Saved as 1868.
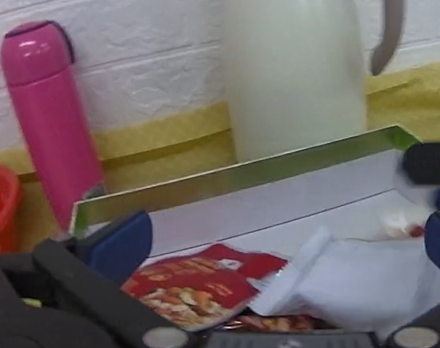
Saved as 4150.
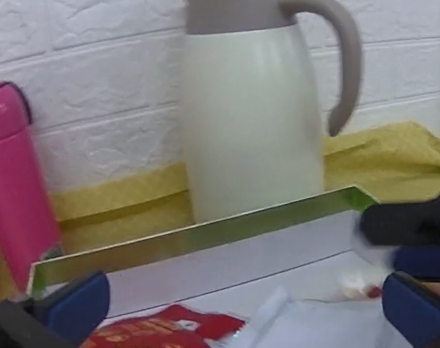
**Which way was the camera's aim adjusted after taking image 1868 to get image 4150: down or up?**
up

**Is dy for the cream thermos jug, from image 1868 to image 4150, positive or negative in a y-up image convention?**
negative

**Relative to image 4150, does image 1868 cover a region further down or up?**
down

